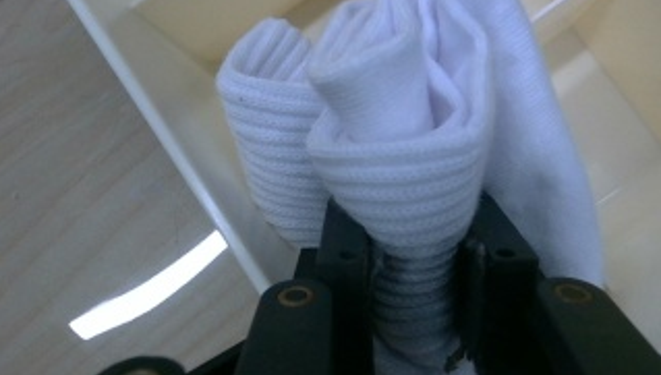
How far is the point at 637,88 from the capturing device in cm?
13.7

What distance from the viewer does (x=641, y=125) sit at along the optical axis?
5.67 inches

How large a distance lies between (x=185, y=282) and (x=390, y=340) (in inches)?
3.88

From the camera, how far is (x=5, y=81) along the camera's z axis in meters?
0.18

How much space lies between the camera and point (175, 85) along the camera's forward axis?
11.0cm

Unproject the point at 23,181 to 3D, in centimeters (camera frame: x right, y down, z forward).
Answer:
(-11.3, -0.2, 17.7)

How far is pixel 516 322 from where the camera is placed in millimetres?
73

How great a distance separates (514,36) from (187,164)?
0.07 m

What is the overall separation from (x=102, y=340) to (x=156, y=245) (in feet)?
0.13

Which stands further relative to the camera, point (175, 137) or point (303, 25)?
point (303, 25)

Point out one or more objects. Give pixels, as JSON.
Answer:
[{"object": "rolled white sock", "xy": [398, 141]}]

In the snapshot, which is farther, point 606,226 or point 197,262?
point 197,262

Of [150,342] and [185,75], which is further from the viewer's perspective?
[150,342]

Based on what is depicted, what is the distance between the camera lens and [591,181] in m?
0.15

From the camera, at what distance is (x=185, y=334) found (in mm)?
165

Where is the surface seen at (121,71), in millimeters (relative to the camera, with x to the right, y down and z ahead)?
(-39, -22, 89)

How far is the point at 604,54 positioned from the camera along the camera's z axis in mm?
141

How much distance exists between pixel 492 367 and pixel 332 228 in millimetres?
38
